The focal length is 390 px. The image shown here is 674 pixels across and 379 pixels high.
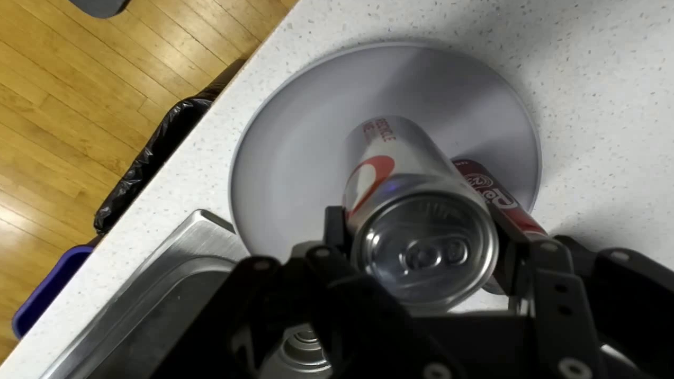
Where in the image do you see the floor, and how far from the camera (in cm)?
[62,132], 118.2 cm

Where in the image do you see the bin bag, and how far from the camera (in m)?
[140, 168], 0.701 m

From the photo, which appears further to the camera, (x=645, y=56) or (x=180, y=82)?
(x=180, y=82)

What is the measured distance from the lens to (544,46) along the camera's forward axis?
28.7 centimetres

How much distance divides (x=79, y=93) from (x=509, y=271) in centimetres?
131.3

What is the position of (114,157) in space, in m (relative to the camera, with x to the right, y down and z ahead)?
(-0.710, -0.103, 1.238)

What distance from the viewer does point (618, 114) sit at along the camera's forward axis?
1.050 feet

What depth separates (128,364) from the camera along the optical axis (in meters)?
0.597

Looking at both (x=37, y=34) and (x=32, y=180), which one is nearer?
(x=37, y=34)

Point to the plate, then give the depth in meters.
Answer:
(294, 147), 0.313 meters

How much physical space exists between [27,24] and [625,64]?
131.3 cm

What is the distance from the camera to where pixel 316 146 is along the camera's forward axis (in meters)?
0.314

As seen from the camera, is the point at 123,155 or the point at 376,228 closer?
the point at 376,228

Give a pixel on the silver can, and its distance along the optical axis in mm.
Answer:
[408,158], 161 mm

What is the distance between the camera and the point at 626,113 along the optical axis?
1.050ft

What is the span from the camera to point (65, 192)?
1.290m

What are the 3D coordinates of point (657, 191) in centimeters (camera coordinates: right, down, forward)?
(30.5, 0.2, 36.5)

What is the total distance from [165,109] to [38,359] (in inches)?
34.44

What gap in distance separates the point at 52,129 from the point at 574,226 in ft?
4.500

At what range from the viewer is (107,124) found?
3.874 ft

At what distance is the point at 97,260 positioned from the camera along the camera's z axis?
36.5 cm
